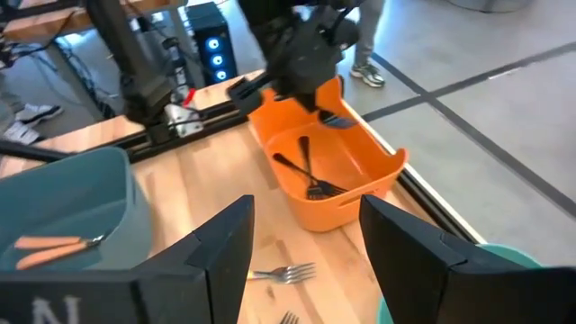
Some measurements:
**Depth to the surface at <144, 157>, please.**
The estimated depth of the surface at <144, 157> from the camera is 61.3 cm.

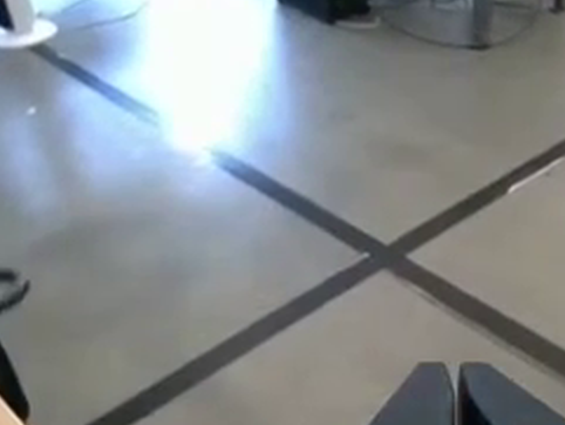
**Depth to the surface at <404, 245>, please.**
The estimated depth of the surface at <404, 245> from the camera is 214.6 cm.

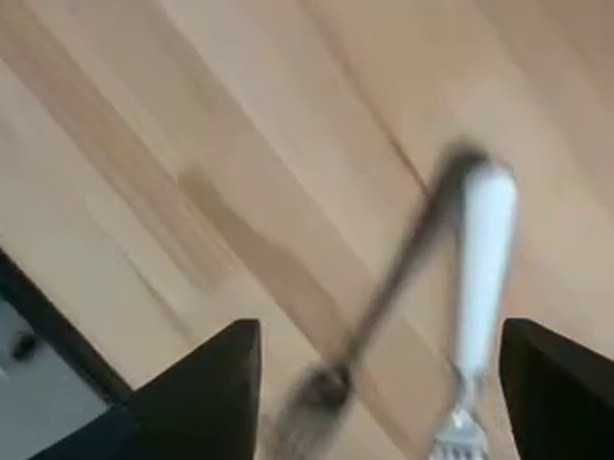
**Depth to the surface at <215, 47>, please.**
The estimated depth of the surface at <215, 47> from the camera is 24.1 cm.

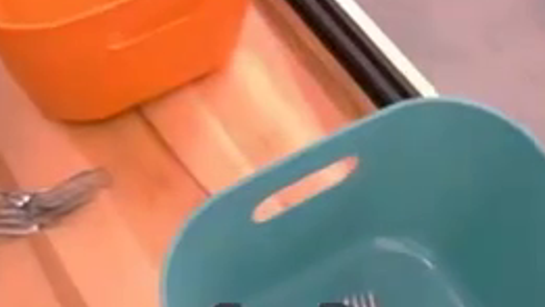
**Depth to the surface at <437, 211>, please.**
The estimated depth of the surface at <437, 211> from the camera is 38.0 cm.

